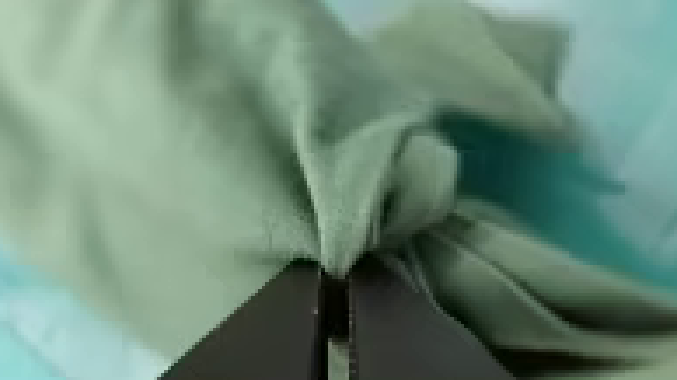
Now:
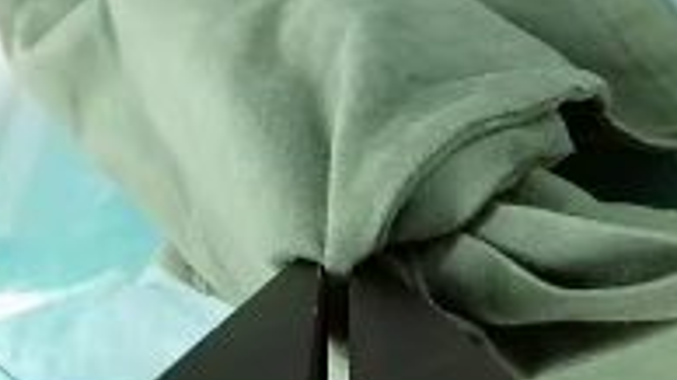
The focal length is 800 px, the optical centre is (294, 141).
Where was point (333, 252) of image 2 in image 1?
moved
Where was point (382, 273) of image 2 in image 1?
on the gripper
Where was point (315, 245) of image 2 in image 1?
moved
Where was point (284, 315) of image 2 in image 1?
on the gripper
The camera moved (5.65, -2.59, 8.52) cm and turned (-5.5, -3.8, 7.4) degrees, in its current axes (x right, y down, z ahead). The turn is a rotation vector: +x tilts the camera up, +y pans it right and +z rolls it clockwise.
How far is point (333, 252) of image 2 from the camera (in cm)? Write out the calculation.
In image 1: it moved, so can't triangulate
Depth by eye ≈ 14.3 cm
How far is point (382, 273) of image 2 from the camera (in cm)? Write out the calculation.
In image 1: it moves with the camera, so can't triangulate
Depth by eye ≈ 14.6 cm
